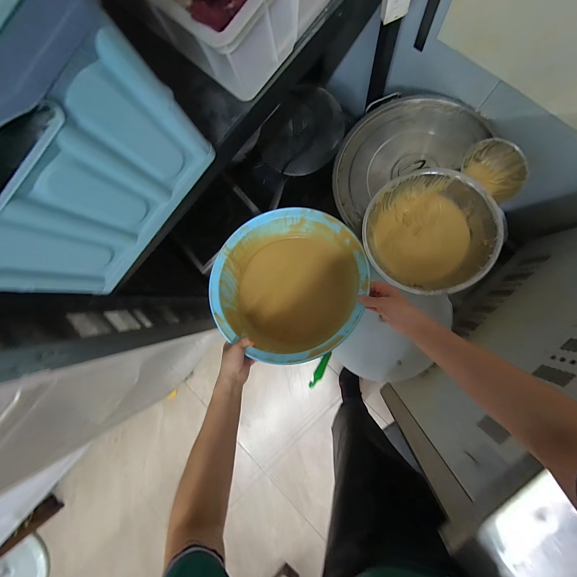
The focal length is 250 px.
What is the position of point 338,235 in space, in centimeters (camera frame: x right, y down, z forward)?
(11.9, -12.5, 58.8)

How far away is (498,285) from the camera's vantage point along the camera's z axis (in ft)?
2.685

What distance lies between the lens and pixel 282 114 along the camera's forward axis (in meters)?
0.900

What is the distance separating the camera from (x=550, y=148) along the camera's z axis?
701 millimetres

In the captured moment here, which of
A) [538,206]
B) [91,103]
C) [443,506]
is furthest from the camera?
[538,206]

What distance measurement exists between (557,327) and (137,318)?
99.7 centimetres

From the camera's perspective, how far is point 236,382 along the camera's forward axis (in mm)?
484

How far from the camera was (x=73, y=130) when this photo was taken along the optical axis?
0.287 m

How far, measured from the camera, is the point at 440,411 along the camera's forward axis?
0.593 m

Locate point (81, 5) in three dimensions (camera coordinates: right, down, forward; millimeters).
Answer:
(-185, -253, 223)

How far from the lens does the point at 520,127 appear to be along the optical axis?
2.324ft

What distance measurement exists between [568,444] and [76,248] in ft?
2.254

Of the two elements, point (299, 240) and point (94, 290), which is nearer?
point (94, 290)

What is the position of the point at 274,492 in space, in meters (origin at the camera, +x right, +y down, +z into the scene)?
(-0.071, 1.064, 1.303)

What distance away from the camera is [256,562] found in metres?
1.298

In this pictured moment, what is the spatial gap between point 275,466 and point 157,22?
65.31 inches

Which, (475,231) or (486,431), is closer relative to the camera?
(486,431)

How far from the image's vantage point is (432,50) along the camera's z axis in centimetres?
68.2

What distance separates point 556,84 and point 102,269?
3.609 ft

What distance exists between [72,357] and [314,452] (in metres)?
1.165

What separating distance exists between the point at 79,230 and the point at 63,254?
43mm

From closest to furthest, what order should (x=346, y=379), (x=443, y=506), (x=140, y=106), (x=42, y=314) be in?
1. (x=140, y=106)
2. (x=443, y=506)
3. (x=42, y=314)
4. (x=346, y=379)
